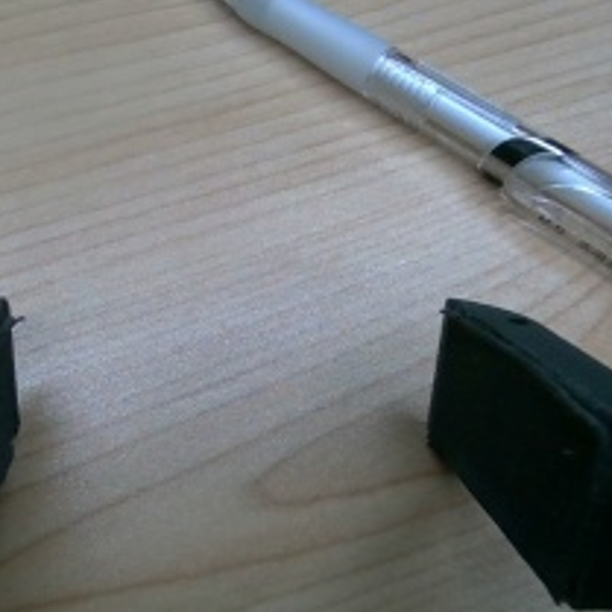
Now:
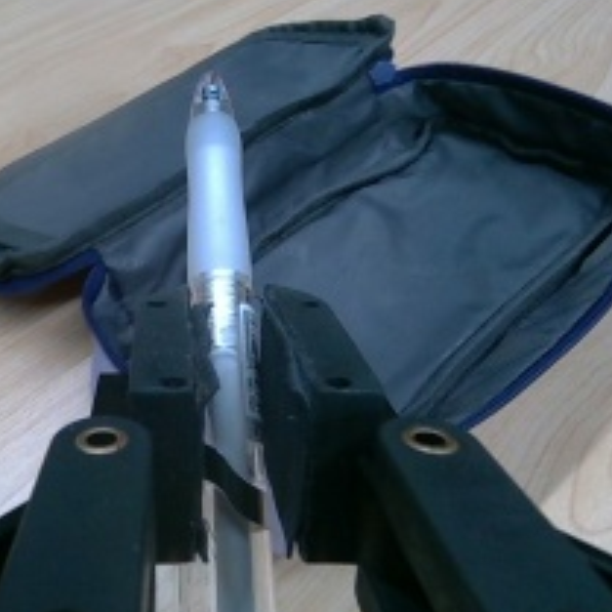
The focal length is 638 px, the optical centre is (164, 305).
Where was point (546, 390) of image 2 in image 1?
out of view
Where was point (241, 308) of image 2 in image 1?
moved
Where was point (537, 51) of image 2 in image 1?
out of view
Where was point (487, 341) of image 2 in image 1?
out of view
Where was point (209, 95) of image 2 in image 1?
moved
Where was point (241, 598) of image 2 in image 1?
moved
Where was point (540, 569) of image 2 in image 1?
on the gripper
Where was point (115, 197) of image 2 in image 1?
out of view
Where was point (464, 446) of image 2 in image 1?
on the gripper
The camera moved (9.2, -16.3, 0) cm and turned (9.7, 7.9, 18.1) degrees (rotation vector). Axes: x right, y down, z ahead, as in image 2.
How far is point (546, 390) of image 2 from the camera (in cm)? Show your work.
Match in image 1: out of view, so can't triangulate
Estimated depth ≈ 21.9 cm
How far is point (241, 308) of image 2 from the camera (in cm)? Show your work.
Match in image 1: it moved, so can't triangulate
Estimated depth ≈ 11.5 cm
